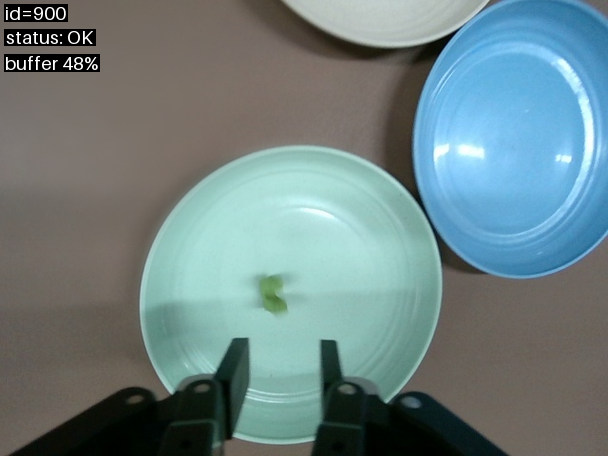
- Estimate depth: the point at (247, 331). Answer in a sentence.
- From the viewpoint of this photo, the point at (247, 331) is 0.248 metres away.
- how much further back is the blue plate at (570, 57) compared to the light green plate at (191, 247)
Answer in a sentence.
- Measured from the camera, the blue plate at (570, 57) sits behind the light green plate at (191, 247) by 0.037 metres.
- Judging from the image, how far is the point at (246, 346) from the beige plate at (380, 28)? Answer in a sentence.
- The Euclidean distance from the point at (246, 346) to the beige plate at (380, 28) measures 0.210 metres.
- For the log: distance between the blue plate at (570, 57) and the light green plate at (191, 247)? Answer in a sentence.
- Taking depth into account, the blue plate at (570, 57) and the light green plate at (191, 247) are 0.298 metres apart.
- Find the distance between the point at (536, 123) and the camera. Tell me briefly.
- The depth of the point at (536, 123) is 0.272 metres.
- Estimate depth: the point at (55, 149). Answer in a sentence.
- The z-distance from the camera to the point at (55, 149) is 0.213 metres.
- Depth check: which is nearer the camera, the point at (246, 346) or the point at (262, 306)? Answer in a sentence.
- Looking at the point at (246, 346) and the point at (262, 306), what sits nearer the lens is the point at (246, 346).
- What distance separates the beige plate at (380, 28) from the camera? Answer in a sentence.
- From where the picture was taken, the beige plate at (380, 28) is about 0.236 metres away.
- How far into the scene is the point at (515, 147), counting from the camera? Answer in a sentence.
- In camera coordinates, the point at (515, 147) has a depth of 0.272 metres.
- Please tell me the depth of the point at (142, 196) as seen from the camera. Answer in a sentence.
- In this image, the depth of the point at (142, 196) is roughly 0.228 metres.
